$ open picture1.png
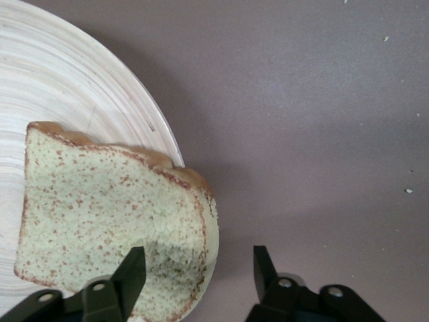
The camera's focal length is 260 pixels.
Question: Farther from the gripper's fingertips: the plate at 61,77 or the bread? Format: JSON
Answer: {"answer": "plate"}

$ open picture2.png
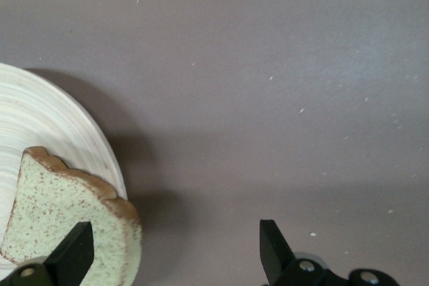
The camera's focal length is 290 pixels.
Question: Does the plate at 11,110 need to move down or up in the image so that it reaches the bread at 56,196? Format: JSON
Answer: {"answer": "down"}

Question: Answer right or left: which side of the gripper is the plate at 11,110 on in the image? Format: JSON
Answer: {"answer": "left"}

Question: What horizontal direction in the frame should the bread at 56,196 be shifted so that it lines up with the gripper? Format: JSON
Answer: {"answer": "right"}

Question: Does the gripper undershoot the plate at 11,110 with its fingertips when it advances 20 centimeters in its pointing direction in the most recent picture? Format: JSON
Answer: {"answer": false}

